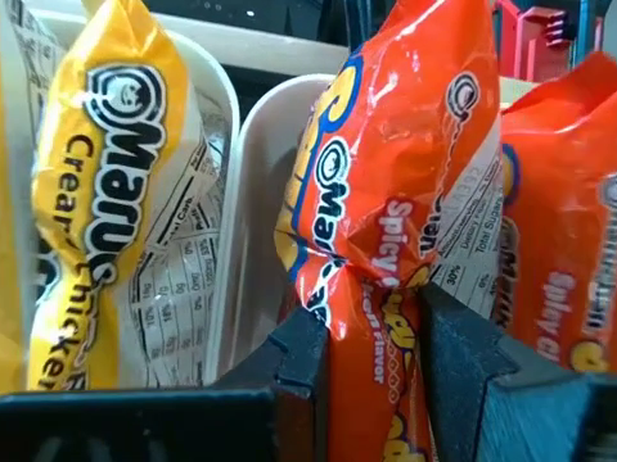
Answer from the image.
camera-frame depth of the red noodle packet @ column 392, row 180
roughly 0.079 m
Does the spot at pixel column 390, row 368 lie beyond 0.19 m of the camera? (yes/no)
no
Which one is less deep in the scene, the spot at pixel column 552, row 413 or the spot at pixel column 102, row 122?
the spot at pixel column 552, row 413
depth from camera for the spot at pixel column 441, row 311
roughly 0.084 m
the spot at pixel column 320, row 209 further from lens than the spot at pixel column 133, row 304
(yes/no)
no
